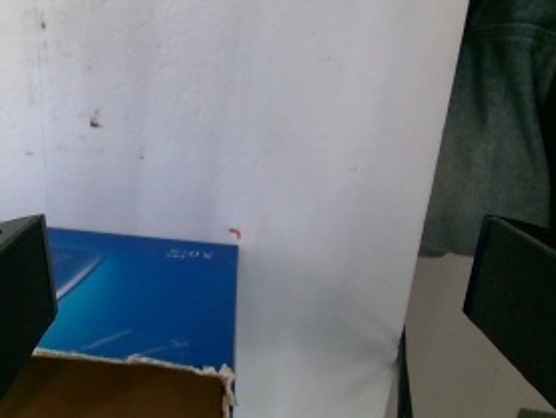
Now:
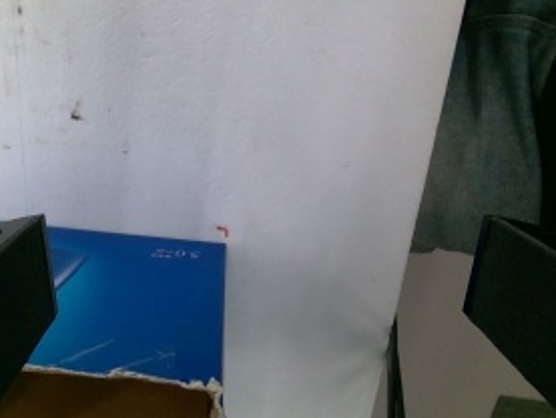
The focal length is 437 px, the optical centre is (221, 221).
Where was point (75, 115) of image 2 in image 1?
[94, 123]
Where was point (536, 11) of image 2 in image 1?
[538, 19]
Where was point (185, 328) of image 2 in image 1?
[199, 320]
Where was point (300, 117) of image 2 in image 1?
[308, 123]
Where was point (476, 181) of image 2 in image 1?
[484, 185]
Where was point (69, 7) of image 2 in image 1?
[89, 21]
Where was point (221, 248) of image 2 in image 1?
[234, 249]
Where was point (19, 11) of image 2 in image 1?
[42, 25]
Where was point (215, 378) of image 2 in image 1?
[227, 365]
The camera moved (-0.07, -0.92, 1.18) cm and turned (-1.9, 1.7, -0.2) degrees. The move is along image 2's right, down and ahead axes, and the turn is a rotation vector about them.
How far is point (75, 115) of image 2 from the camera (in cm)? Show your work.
Same point in image 1: (94, 123)
Lens distortion: small
With the camera's turn undone = (94, 123) rotated by (1.9, -1.7, 0.2) degrees = (79, 106)
Disparity in y = 106 - 115 = -9 px, too small to triangulate
Depth by eye ≈ 31.2 cm
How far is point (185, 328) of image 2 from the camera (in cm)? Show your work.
Same point in image 1: (199, 320)
Lens distortion: small
With the camera's turn undone = (199, 320) rotated by (1.9, -1.7, 0.2) degrees = (186, 305)
Disparity in y = 305 - 328 = -23 px
Pixels from centre = 305 - 221 = 84 px
Depth = (focal length · move down - pixels from centre · move ahead) / disparity = (437 · (-0.92) - 84 · 1.18) / (-23) = (-402.04 - 99.12) / (-23) = -501.16 / (-23) = 21.8 cm
